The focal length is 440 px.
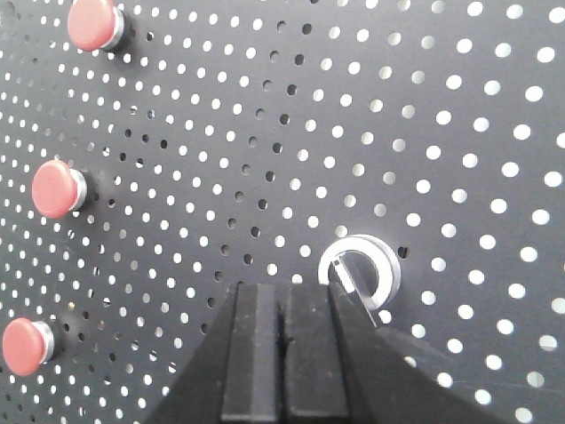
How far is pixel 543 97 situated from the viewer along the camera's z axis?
0.571ft

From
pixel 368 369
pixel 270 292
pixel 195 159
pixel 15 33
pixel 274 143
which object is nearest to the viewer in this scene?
pixel 368 369

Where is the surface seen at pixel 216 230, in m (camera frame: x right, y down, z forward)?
(-0.038, 0.011, 0.252)

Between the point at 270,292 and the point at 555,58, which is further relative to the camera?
the point at 555,58

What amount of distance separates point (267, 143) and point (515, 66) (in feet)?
0.39

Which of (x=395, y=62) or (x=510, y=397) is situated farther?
(x=395, y=62)

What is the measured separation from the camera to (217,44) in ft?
0.83

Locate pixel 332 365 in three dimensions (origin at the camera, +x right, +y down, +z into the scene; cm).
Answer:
(0.9, 2.9, 8.3)

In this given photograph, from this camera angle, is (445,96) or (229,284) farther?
(229,284)

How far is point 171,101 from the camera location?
10.61 inches

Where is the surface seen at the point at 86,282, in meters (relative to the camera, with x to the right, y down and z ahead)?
(-0.134, 0.048, 0.304)

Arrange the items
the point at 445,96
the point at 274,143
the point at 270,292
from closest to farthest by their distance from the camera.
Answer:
the point at 270,292 → the point at 445,96 → the point at 274,143

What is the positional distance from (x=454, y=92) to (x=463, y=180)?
0.04 meters

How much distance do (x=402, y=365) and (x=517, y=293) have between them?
12.9cm

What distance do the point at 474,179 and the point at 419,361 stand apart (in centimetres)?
8.3

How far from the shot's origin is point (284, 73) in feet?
0.76

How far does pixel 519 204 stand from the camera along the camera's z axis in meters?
0.18

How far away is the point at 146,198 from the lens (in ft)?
0.91

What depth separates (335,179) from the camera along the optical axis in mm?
218

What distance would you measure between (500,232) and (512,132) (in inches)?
1.61

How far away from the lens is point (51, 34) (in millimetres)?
324

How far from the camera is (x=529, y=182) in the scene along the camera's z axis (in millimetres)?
177

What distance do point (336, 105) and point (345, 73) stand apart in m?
0.02
